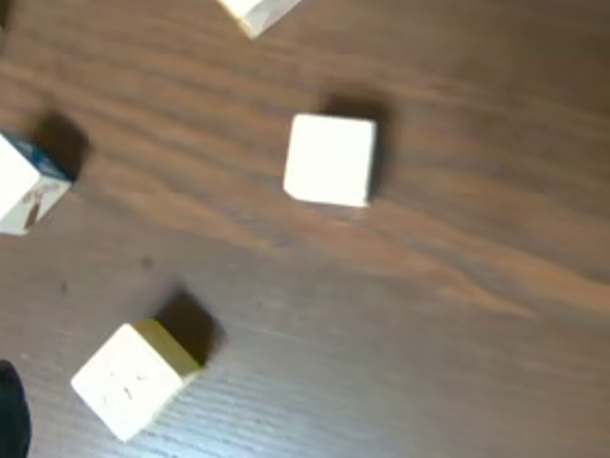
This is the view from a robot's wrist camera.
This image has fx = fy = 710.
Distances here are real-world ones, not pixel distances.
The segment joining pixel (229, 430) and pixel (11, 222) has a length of 12 cm.
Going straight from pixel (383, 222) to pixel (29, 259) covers 15 cm.
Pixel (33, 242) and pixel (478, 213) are 19 cm apart.
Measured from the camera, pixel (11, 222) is 29 cm away.
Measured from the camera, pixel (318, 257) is 29 cm away.
